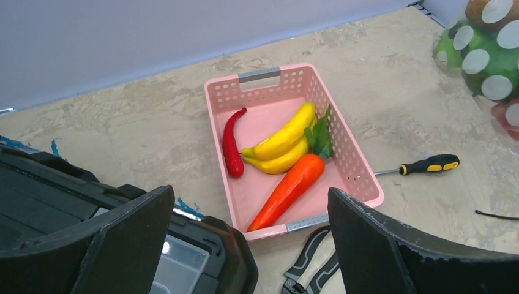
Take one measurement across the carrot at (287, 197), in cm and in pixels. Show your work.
Physical size ~ 3.7 cm
Edges: (276, 187), (294, 203)
Size in the image = sqrt((294 - 276)**2 + (203 - 187)**2) = 24 px
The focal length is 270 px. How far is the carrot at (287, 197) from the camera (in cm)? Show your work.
Distance from the camera = focal length * physical size / size in the image = 270 * 3.7 / 24 = 41.6 cm
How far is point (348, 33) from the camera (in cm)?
70.1
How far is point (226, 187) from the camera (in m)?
0.365
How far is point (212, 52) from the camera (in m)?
0.645
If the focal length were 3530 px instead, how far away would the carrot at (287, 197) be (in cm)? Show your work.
Distance from the camera = focal length * physical size / size in the image = 3530 * 3.7 / 24 = 544.2 cm
